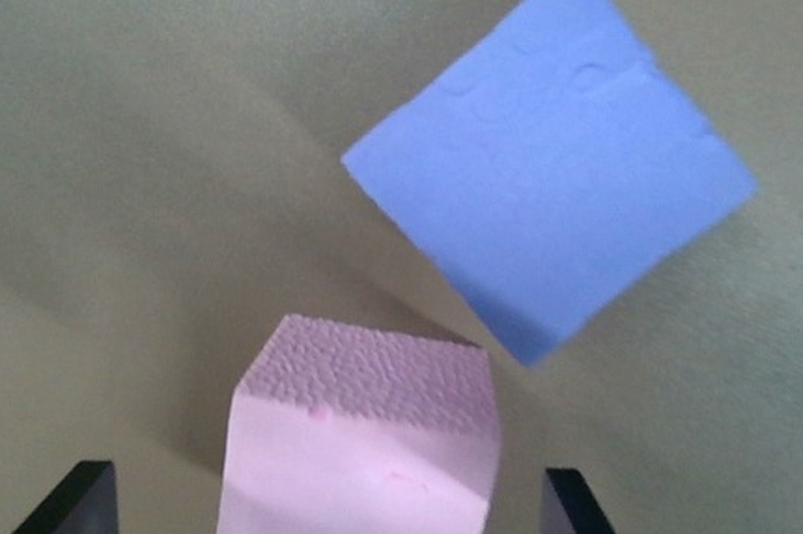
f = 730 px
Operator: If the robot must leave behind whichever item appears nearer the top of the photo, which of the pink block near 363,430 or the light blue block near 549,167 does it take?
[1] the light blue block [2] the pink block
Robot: 2
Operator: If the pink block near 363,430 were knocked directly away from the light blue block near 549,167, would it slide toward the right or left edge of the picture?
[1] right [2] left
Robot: 2
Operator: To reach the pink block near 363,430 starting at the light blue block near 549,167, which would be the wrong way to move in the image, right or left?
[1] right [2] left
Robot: 1
